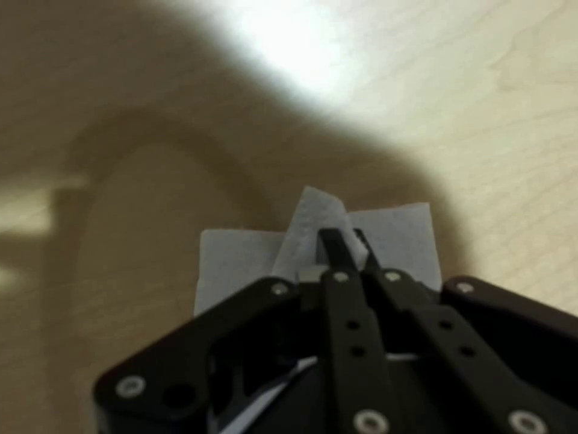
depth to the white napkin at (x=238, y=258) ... 18.2 cm
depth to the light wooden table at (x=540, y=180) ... 19.2 cm
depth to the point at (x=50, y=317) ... 17.9 cm
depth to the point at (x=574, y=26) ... 18.4 cm
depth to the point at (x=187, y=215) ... 18.0 cm
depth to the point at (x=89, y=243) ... 17.7 cm
